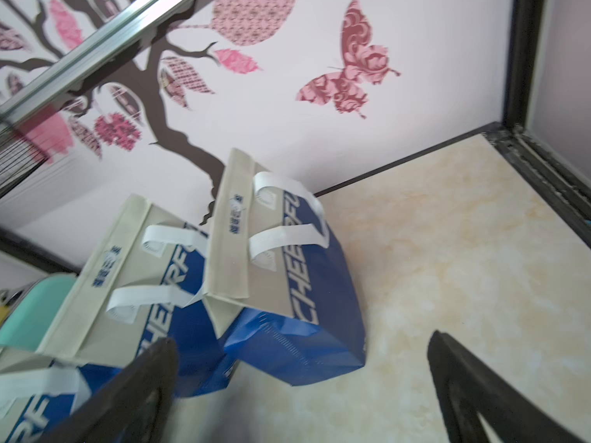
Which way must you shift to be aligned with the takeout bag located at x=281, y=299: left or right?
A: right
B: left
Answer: B
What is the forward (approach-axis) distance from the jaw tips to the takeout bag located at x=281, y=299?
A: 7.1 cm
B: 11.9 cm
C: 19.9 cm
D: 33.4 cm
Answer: B
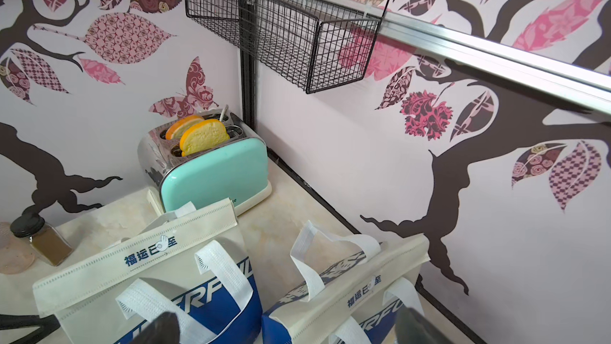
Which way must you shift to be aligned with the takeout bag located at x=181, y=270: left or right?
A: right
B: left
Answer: B
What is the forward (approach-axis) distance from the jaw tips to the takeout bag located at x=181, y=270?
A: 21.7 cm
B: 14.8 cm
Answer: B
